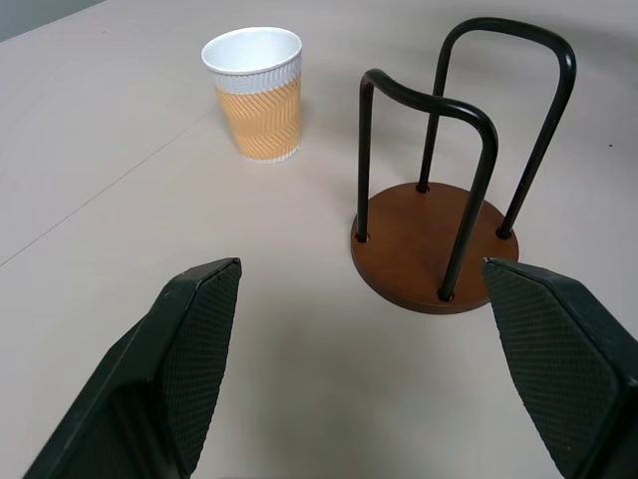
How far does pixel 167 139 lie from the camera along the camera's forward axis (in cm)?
35.6

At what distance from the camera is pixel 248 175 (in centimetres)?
31.9

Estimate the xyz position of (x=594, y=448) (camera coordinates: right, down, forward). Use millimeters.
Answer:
(45, 34, 63)

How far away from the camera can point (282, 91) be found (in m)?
0.280

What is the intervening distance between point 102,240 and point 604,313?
0.967ft

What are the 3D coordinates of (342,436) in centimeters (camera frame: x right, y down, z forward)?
(1.0, 8.6, 17.1)

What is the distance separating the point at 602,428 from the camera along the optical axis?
0.061 meters

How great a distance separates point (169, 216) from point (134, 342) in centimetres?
24.5

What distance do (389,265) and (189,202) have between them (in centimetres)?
16.1

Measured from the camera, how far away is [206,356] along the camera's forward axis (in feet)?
0.253

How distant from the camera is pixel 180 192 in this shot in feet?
1.014

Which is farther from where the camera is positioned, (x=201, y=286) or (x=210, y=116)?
(x=210, y=116)

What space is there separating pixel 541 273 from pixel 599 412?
0.097 feet

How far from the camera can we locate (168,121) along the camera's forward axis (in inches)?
14.76

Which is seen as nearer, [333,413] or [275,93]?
[333,413]

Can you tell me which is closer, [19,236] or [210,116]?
[19,236]

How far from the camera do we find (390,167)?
0.311 metres
